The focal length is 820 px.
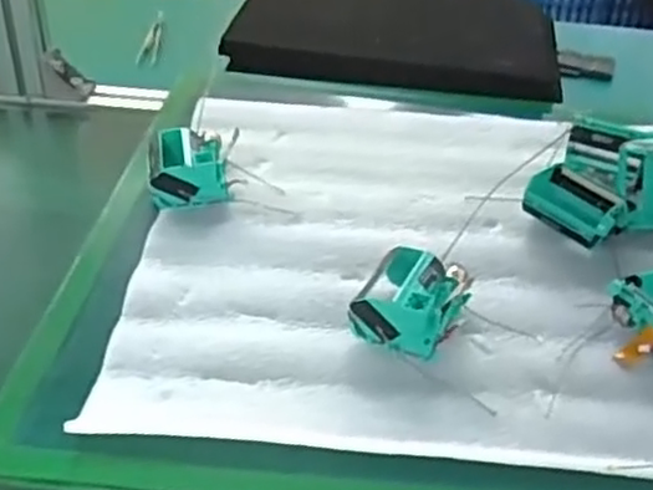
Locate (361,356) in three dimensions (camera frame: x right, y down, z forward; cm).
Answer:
(2.1, 6.8, 50.1)

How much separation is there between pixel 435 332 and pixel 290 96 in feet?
1.30

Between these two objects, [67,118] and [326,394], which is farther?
[67,118]

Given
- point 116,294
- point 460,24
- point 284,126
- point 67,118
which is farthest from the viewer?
point 460,24

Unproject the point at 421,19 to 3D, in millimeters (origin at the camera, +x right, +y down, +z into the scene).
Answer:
(110, -262, 946)

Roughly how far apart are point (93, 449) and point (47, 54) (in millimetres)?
482

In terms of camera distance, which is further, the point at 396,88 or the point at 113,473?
the point at 396,88

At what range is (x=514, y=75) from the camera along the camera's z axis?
0.82 meters

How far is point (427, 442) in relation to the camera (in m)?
0.45

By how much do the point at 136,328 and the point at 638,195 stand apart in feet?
1.33

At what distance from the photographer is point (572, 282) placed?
0.57 metres

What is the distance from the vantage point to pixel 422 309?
19.06 inches

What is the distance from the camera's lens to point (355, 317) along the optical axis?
503 millimetres

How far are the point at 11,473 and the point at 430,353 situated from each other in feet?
0.79

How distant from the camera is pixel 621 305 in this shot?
526mm

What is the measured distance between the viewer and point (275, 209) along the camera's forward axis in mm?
630

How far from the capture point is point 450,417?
0.47m

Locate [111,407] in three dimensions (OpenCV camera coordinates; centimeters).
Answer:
(-11.8, 8.9, 45.7)

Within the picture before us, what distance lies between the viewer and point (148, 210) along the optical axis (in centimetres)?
63.5

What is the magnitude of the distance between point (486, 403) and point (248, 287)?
0.585 ft

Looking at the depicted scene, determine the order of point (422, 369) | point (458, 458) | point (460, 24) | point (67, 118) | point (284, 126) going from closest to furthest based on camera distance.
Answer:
1. point (458, 458)
2. point (422, 369)
3. point (284, 126)
4. point (67, 118)
5. point (460, 24)

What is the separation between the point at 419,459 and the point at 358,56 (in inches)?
21.22

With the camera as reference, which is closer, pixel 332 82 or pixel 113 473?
pixel 113 473
